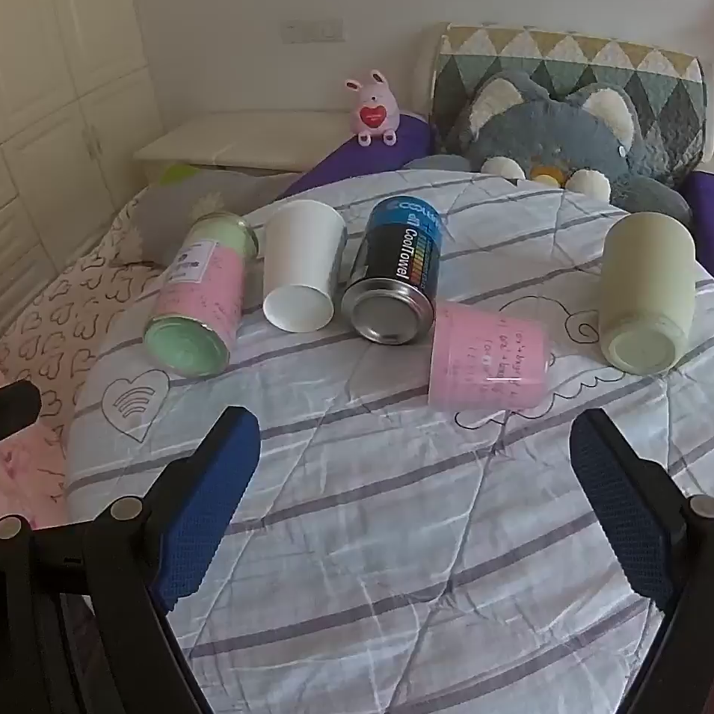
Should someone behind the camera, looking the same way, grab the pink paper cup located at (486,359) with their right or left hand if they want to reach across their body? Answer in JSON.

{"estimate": "left"}

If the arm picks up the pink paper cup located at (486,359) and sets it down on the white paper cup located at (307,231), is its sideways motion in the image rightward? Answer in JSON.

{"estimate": "no"}

